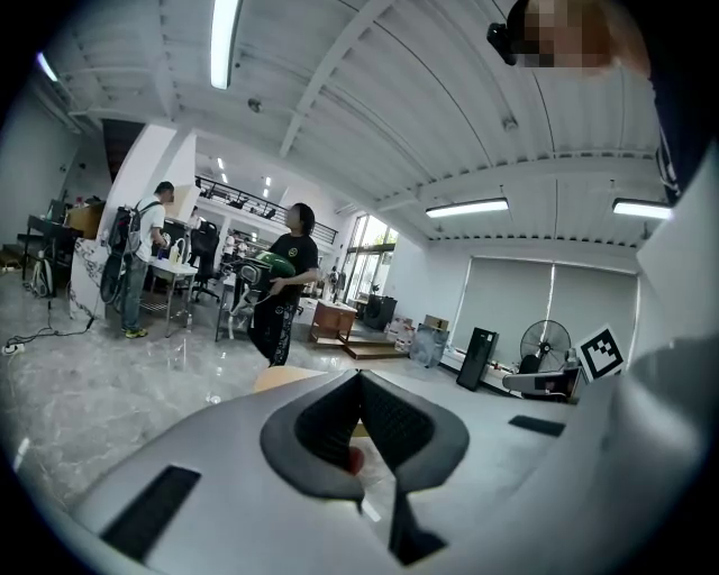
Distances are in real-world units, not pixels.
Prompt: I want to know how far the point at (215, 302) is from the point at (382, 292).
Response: approximately 436 cm

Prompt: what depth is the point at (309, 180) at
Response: approximately 251 cm

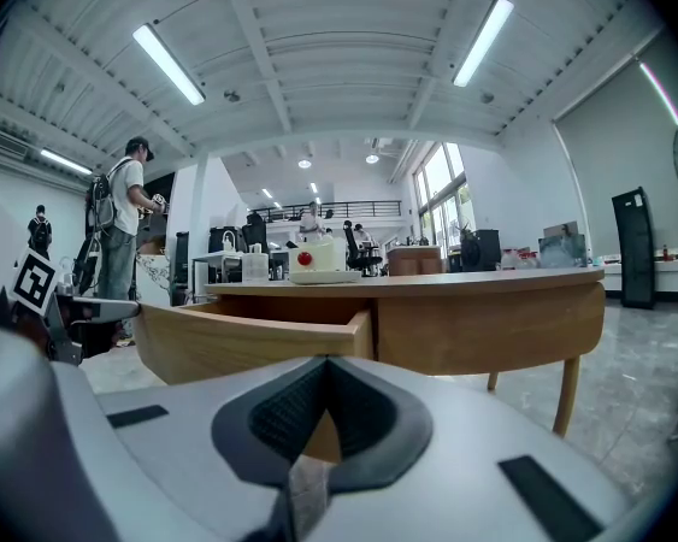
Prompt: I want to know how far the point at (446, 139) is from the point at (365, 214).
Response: approximately 379 cm

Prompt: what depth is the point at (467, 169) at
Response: approximately 356 cm

